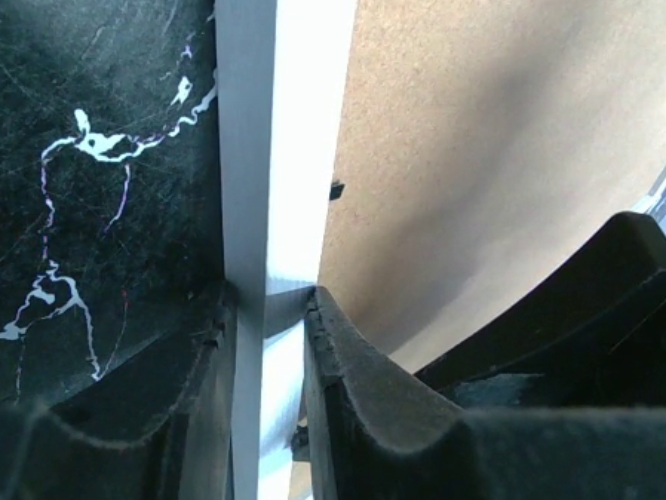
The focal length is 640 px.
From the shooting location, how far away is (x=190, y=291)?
14.0cm

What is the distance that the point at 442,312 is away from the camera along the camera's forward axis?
0.26 m

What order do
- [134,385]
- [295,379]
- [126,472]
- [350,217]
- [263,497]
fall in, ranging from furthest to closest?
[263,497] → [295,379] → [350,217] → [134,385] → [126,472]

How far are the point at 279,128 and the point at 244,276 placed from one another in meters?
0.04

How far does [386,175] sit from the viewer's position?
14.9 centimetres

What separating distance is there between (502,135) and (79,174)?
0.12 meters

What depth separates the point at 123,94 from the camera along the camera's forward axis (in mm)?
93

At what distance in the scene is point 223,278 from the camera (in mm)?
146

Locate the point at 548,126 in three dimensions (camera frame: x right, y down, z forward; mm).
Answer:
(66, -38, 203)

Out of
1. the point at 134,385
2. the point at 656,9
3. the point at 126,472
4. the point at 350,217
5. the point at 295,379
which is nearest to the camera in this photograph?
the point at 126,472

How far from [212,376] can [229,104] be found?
0.04 metres

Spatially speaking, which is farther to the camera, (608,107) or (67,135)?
(608,107)

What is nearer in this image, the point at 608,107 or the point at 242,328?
the point at 242,328

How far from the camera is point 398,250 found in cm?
18.3

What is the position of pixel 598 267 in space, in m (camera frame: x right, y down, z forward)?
(0.070, 0.005, 0.176)

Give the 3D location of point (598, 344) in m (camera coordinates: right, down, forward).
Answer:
(0.073, 0.026, 0.186)

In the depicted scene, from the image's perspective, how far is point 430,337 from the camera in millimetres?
268

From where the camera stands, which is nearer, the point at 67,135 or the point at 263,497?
the point at 67,135

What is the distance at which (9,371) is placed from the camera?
0.11 m

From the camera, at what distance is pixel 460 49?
135 mm

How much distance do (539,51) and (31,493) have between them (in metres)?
0.16

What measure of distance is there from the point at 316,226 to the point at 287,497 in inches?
6.11

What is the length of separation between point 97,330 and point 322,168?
2.16 inches
